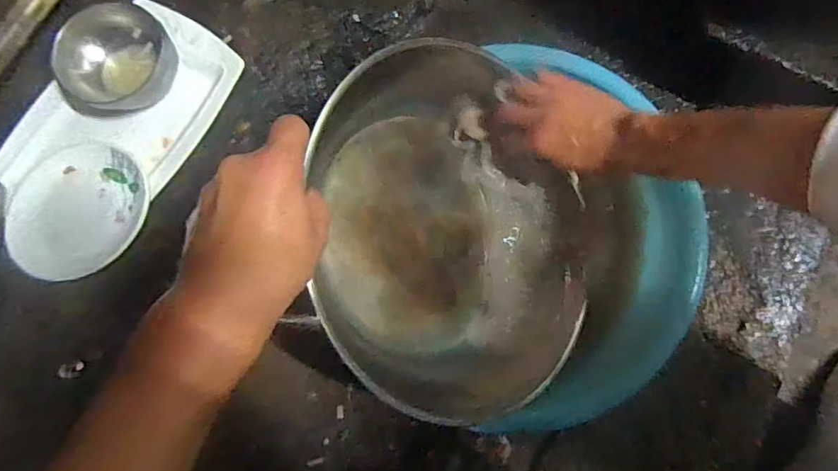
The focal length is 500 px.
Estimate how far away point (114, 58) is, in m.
0.53
